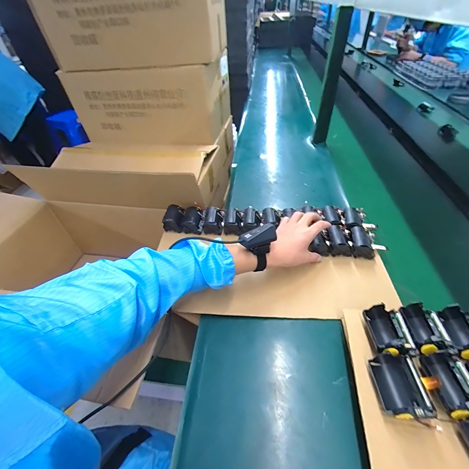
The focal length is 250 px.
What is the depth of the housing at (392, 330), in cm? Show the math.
Opposite edges: (376, 304), (398, 355)
Real size ≈ 8.4 cm
Apparent size = sqrt((398 - 376)^2 + (355 - 304)^2) = 56 px
Depth = focal length * real size / apparent size = 250 * 8.4 / 56 = 37.5 cm
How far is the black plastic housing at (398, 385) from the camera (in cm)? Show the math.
Opposite edges: (385, 353), (414, 418)
Real size ≈ 9.4 cm
Apparent size = sqrt((414 - 385)^2 + (418 - 353)^2) = 71 px
Depth = focal length * real size / apparent size = 250 * 9.4 / 71 = 33.1 cm
